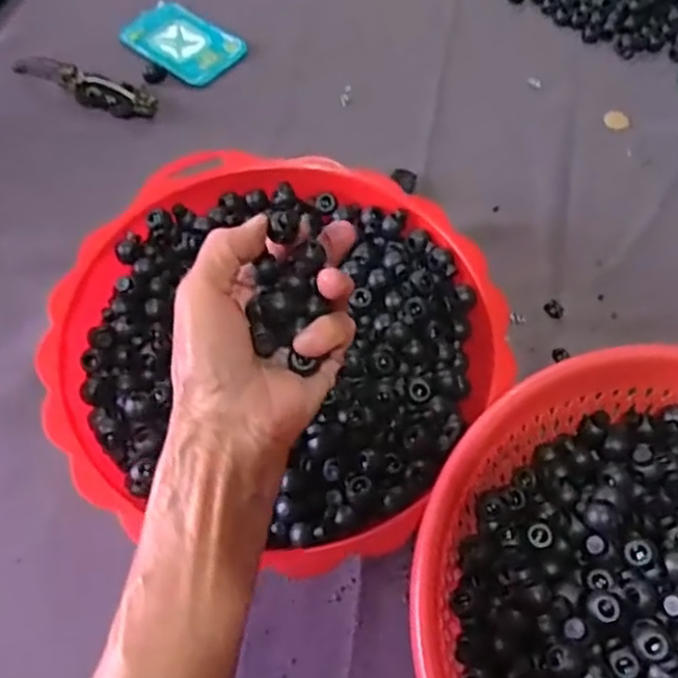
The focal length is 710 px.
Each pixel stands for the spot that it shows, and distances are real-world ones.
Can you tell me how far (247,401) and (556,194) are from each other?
338mm

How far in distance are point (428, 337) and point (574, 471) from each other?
10.7 cm

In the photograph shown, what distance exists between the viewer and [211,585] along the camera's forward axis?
28.0 cm

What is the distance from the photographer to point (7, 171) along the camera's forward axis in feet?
1.708

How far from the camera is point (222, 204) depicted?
440 millimetres

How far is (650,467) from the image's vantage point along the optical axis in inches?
14.37

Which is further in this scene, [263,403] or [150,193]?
[150,193]

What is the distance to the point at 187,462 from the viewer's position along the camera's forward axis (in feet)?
0.970

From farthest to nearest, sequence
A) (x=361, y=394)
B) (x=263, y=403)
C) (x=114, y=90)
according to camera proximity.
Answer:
(x=114, y=90)
(x=361, y=394)
(x=263, y=403)

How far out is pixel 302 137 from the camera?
548 mm

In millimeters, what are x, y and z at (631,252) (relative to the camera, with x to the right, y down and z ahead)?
(210, -62, 510)

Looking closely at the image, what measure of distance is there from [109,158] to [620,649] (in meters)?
0.461

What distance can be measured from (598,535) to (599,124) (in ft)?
1.180

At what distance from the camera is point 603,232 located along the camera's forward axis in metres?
0.519

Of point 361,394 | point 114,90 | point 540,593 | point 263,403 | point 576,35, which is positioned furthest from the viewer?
point 576,35

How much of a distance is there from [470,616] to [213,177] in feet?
0.943

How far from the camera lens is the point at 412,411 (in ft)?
1.271

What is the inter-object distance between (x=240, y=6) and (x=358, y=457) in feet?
1.487

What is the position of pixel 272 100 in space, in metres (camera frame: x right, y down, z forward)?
(-0.054, -0.192, 0.570)

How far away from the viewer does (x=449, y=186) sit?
53.5cm

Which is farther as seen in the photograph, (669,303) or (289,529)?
(669,303)

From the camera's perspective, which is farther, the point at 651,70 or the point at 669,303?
the point at 651,70

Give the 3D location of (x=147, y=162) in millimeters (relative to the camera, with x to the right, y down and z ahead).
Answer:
(-144, -133, 535)
